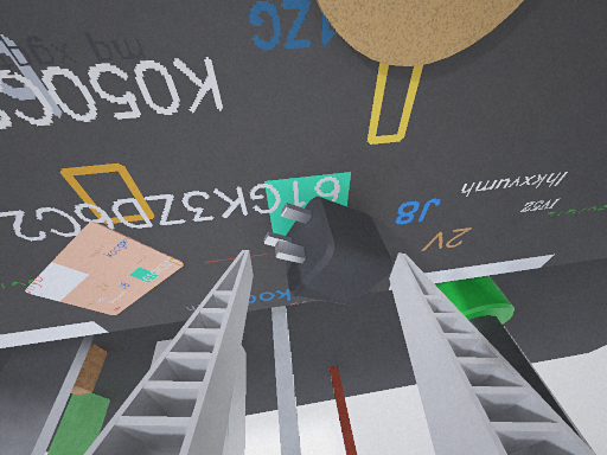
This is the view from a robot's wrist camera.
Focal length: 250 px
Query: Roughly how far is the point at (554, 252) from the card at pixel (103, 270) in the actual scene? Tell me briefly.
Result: Around 13.9 inches.
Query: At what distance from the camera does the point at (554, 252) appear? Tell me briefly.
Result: Somewhere near 8.9 inches.
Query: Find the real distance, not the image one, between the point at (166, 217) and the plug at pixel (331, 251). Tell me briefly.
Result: It's about 3.6 inches.
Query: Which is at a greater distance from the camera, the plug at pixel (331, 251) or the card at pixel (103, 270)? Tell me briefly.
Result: The card, by depth.
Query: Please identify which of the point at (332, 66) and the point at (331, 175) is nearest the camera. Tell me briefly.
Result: The point at (332, 66), it seems.
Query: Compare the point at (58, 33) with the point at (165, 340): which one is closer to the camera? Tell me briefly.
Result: The point at (58, 33) is closer.
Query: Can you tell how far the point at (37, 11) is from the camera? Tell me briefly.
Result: That's 3.0 inches.
